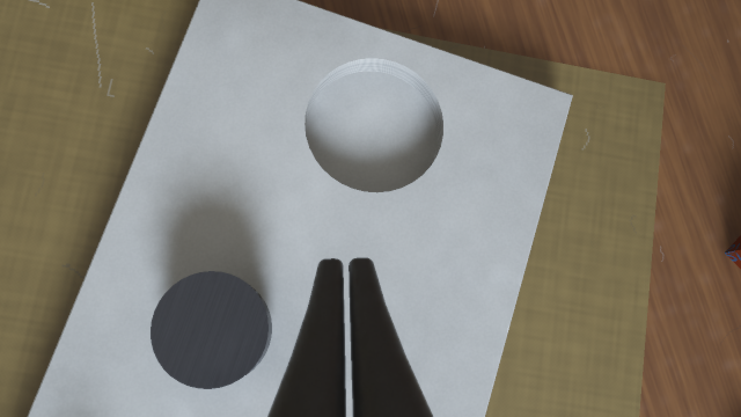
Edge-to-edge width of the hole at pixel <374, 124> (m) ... 0.043
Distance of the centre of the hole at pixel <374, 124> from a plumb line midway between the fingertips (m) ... 0.057
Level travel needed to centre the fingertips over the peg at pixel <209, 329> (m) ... 0.033
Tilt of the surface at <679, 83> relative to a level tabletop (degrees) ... 0
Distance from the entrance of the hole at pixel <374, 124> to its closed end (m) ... 0.010
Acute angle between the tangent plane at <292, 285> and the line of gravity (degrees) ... 90
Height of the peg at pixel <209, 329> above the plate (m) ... 0.019
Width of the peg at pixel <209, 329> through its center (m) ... 0.030
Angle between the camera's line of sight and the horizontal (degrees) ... 78
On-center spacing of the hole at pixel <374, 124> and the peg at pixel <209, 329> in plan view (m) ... 0.077
